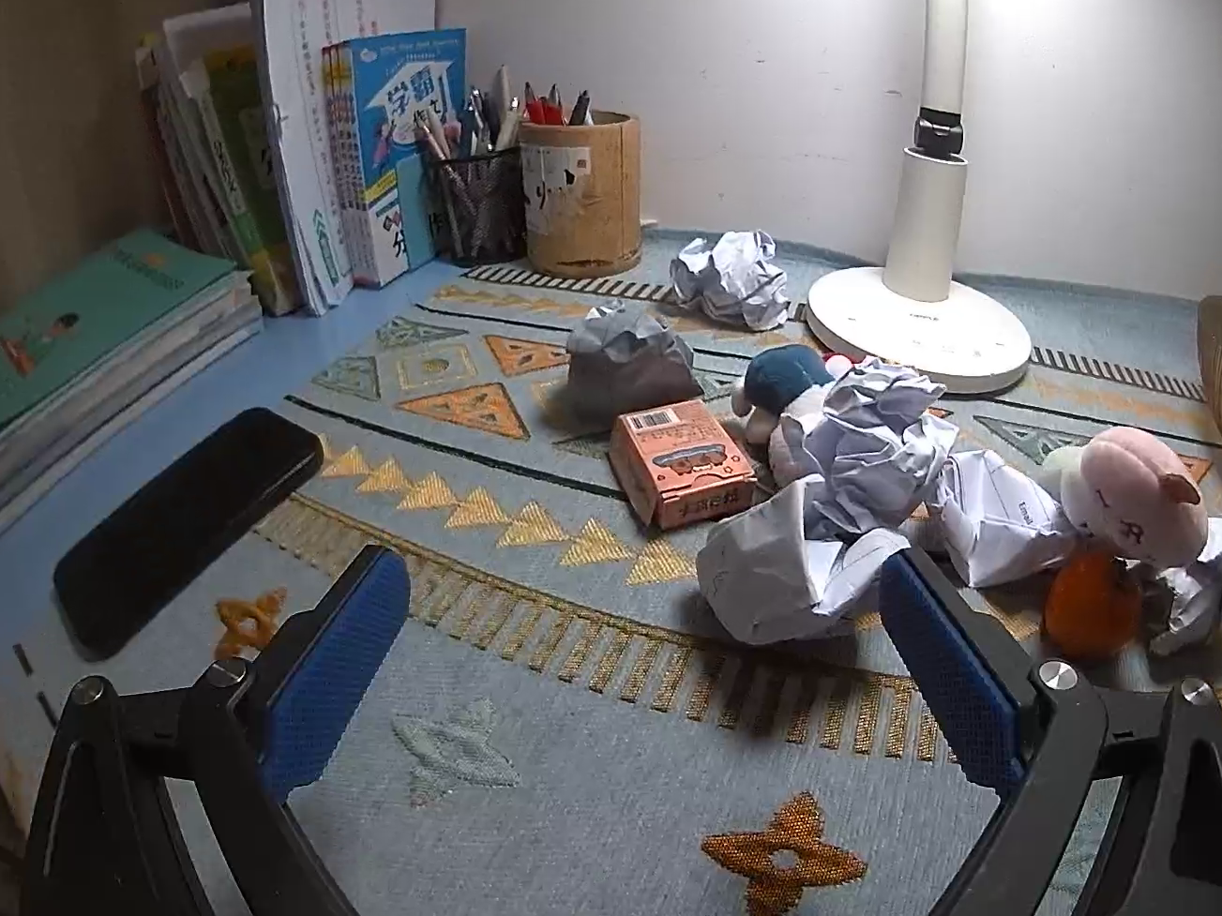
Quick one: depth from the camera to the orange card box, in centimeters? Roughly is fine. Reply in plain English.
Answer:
I'd estimate 22 centimetres.
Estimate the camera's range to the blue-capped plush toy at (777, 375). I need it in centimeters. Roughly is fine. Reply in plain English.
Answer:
Roughly 23 centimetres from the viewpoint.
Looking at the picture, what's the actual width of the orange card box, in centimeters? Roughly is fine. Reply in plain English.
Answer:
That'd be about 5 centimetres.
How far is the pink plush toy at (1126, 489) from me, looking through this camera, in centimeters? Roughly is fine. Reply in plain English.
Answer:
12 centimetres.
